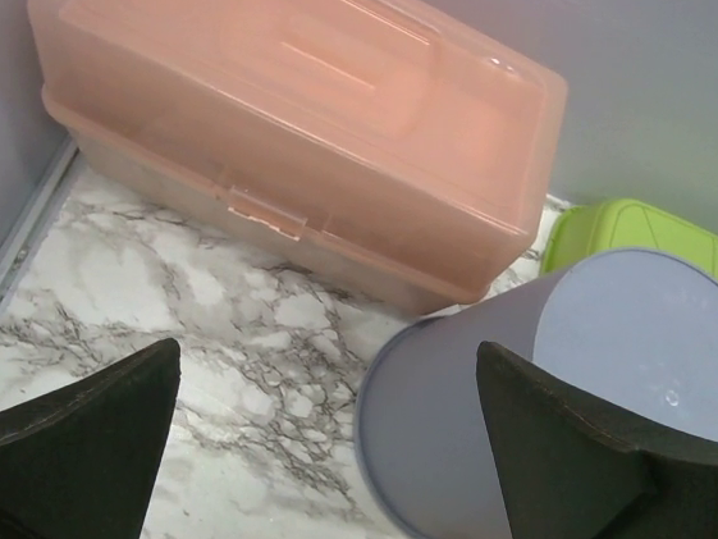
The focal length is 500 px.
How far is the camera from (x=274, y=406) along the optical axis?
49.0 centimetres

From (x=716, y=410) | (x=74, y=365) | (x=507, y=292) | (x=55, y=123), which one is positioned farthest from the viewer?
(x=55, y=123)

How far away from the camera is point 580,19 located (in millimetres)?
464

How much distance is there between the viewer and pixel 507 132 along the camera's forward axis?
41.7 centimetres

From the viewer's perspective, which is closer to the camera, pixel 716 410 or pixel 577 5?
pixel 716 410

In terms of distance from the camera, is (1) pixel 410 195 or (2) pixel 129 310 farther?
(2) pixel 129 310

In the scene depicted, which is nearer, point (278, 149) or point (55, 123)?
point (278, 149)

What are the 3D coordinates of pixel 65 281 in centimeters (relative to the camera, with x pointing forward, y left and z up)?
(47.8, 28.5, -1.1)

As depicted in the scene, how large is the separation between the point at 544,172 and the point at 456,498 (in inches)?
10.37

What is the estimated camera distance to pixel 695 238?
628 millimetres

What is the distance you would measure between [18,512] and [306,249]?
1.364 feet

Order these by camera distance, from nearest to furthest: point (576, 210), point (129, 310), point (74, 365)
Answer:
1. point (74, 365)
2. point (129, 310)
3. point (576, 210)

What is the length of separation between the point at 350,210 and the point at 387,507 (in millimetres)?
284

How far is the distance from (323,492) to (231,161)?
0.32 meters

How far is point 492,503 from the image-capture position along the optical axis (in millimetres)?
312

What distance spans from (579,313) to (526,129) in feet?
0.63

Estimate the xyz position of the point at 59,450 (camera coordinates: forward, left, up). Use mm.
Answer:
(84, 52, -31)

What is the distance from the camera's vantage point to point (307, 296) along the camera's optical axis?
541mm

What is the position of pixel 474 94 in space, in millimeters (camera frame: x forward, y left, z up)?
(421, -95, 145)

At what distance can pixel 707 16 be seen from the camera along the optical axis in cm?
43.7

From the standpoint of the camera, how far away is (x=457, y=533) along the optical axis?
0.39 metres

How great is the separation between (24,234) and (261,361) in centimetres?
26.6

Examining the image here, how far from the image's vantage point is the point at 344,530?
467 millimetres
